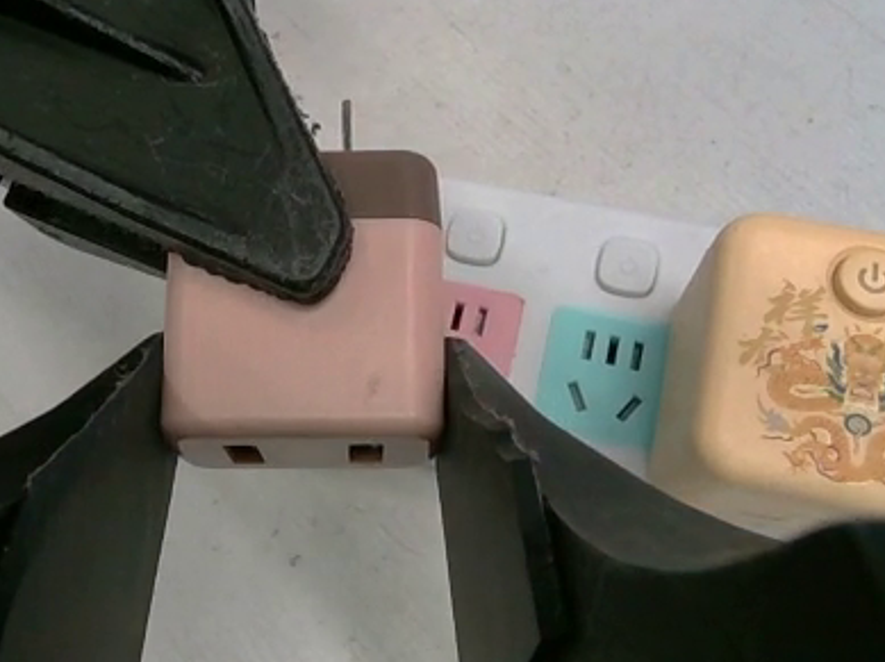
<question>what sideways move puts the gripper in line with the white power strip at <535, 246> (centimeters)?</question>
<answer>right 5.8 cm</answer>
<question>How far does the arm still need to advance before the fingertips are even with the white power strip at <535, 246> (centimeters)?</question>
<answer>approximately 7.9 cm</answer>
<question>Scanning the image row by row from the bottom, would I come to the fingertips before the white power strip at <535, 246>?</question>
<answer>yes</answer>
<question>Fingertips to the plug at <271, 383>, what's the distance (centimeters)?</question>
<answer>approximately 2.3 cm</answer>
